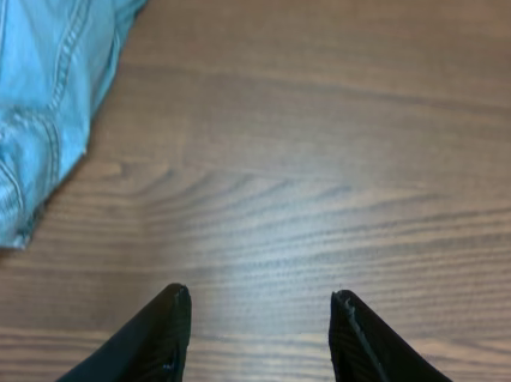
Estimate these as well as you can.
What forward advance puts the fingertips level with the denim shorts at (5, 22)?
Around 22.0cm.
Does aligning the hand with the denim shorts involve moving right? Answer yes or no.
No.
Work out whether, in its camera frame, the gripper shifts up or down to point straight at the denim shorts.
Up.
